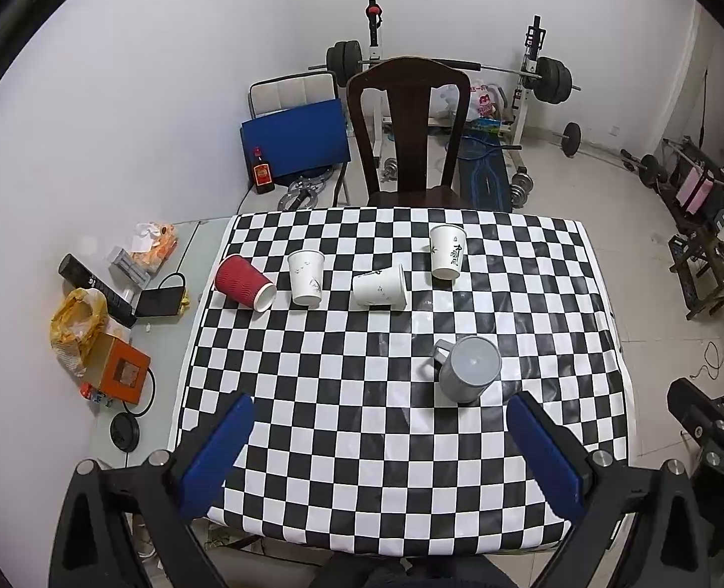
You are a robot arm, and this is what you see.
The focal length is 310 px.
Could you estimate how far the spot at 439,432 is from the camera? 41.0 cm
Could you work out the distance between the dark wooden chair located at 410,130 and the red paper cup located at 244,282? 75.4 cm
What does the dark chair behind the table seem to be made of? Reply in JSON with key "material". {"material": "wood"}
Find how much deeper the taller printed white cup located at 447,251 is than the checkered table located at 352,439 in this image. 8.3 cm
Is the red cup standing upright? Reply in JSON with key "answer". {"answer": "no"}
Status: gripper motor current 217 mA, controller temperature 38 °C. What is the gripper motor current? The gripper motor current is 217 mA.
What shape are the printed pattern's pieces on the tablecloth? The pattern on the tablecloth is made of squares.
